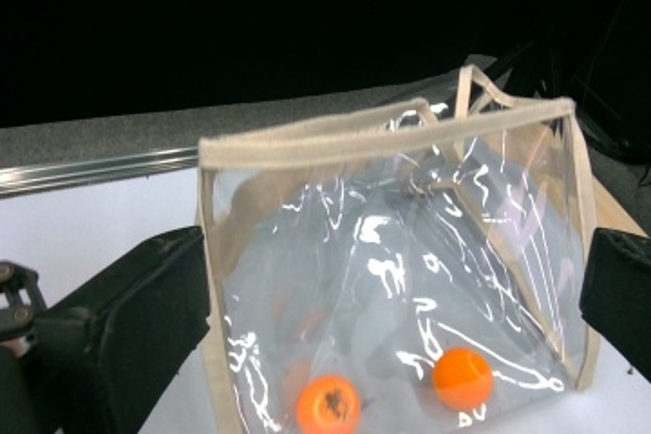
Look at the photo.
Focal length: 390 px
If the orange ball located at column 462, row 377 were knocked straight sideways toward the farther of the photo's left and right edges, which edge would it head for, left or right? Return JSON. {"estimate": "left"}
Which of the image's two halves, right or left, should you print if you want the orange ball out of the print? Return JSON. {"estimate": "left"}
